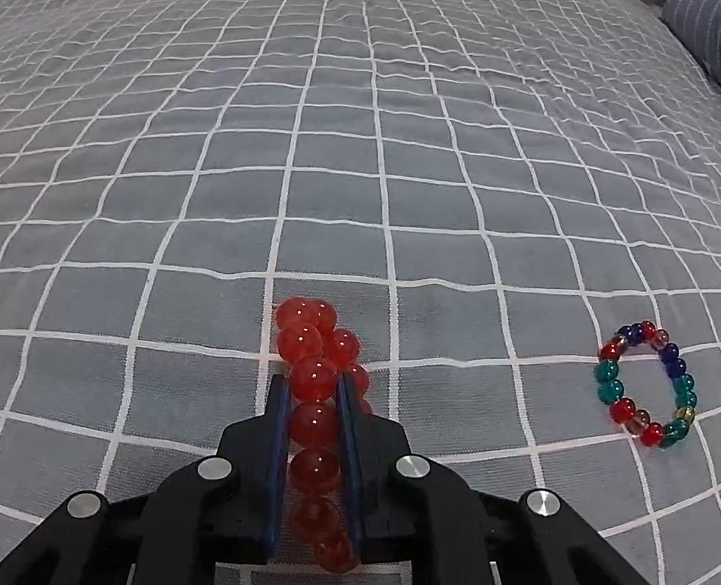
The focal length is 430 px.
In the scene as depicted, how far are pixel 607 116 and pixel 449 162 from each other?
0.766 feet

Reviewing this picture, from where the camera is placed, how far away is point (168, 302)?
0.15m

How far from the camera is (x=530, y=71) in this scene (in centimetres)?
36.4

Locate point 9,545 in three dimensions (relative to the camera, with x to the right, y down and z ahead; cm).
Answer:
(-11.4, 8.7, 8.5)

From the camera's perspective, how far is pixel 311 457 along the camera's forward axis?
0.354ft

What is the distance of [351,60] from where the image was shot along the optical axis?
320mm

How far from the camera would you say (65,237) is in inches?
6.71

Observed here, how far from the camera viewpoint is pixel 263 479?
7.7 centimetres

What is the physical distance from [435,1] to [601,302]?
48.0 centimetres

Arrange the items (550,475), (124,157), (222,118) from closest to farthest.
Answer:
(550,475) → (124,157) → (222,118)

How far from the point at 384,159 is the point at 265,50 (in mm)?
189

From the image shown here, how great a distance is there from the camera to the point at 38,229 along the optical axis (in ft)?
0.56

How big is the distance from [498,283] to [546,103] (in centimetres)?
23.6

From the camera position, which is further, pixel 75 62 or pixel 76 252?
pixel 75 62

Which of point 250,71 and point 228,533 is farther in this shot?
point 250,71

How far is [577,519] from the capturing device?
64 mm

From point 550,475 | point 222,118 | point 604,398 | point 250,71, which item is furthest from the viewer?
point 250,71

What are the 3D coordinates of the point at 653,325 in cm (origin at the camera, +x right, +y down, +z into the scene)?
(14.8, 1.6, 17.6)

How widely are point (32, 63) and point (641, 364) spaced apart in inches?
23.04

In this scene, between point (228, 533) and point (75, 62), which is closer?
point (228, 533)

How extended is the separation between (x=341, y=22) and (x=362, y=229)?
0.31m

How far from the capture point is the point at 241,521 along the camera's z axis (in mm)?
67

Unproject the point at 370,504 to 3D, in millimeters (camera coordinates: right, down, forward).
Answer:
(3, 40, 74)
